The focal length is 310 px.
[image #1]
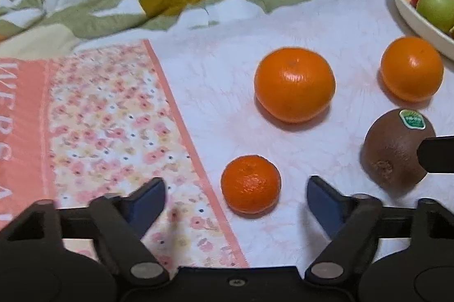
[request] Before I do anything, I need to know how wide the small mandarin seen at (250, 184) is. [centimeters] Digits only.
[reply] 3.6
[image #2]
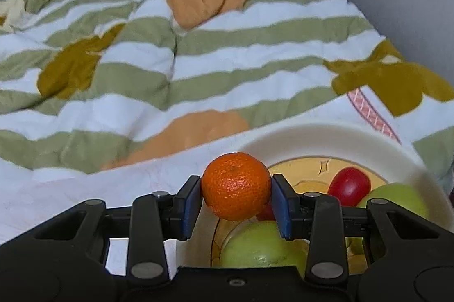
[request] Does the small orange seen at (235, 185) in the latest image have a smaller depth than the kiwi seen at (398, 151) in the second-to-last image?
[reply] yes
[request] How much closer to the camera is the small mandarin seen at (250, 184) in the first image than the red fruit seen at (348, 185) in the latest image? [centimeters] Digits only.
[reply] 3.3
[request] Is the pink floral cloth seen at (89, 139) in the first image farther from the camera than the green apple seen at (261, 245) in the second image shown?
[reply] yes
